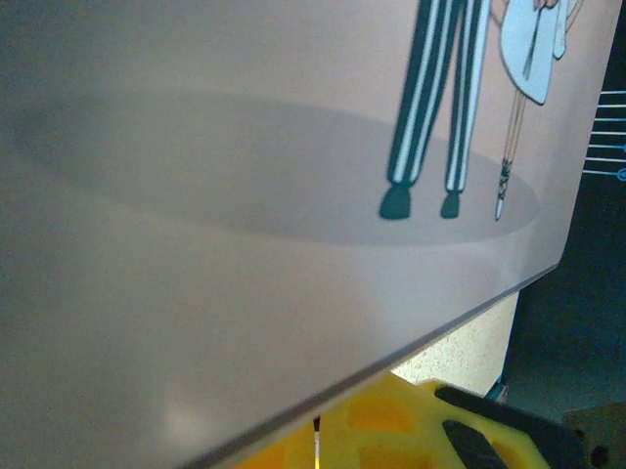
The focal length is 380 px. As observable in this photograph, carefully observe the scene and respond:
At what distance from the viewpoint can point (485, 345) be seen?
1.511ft

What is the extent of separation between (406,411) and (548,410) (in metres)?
0.696

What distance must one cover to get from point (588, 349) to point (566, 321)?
4.6 cm

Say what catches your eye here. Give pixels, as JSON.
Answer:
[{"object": "pink box", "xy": [245, 194]}]

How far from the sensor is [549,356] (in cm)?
59.6

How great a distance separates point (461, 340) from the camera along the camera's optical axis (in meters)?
0.373

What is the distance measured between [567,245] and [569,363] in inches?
7.19

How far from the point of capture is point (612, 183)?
0.532 meters

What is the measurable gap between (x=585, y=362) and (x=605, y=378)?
3.1cm

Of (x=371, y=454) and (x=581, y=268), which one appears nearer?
(x=371, y=454)

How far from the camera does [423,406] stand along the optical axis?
6.5cm

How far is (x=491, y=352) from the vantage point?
50.0 cm

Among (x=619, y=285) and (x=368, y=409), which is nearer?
(x=368, y=409)

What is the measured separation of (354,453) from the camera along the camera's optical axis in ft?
0.175

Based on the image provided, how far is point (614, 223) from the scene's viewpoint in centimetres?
53.3

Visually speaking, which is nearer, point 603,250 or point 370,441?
point 370,441

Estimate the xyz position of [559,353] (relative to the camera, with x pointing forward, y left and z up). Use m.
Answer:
(0.586, -0.385, -0.186)

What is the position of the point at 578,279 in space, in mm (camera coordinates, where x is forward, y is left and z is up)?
(565, -399, -69)
